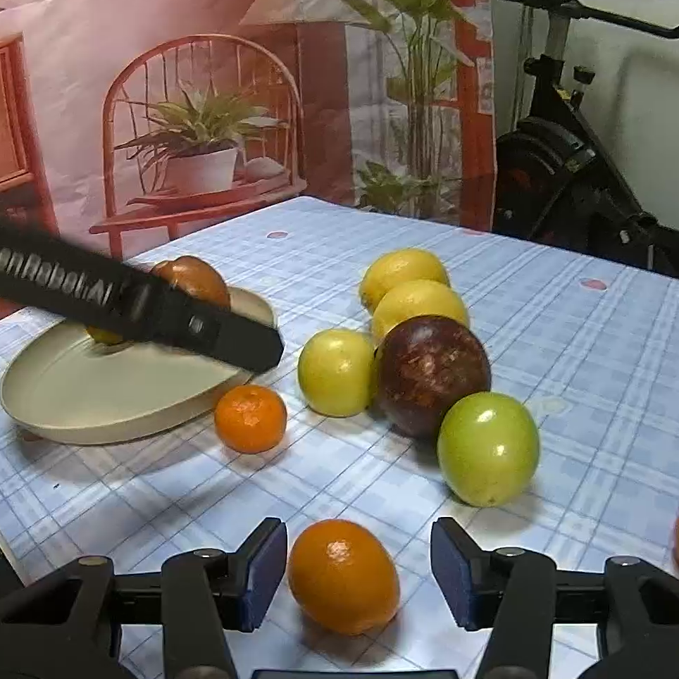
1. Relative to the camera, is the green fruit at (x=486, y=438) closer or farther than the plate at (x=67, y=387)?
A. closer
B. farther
A
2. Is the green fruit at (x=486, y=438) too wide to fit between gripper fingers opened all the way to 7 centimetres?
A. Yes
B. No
B
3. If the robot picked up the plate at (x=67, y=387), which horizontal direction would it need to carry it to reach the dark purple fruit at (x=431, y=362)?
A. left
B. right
B
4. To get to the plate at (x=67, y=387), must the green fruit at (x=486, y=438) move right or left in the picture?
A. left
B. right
A
